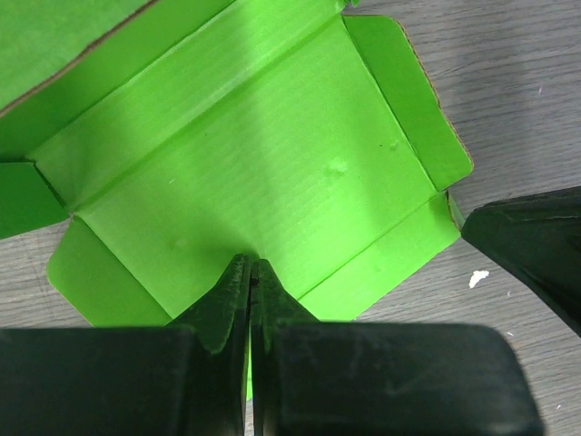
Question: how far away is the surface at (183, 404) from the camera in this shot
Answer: About 1.3 inches

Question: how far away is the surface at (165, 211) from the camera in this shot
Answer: About 5.3 inches

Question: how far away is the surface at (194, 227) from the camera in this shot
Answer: About 5.5 inches

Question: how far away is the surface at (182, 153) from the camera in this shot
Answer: About 5.2 inches

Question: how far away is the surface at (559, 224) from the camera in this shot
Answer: About 4.8 inches

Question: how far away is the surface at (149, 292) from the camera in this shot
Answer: About 5.5 inches

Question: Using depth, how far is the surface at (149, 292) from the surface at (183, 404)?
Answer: About 4.6 inches

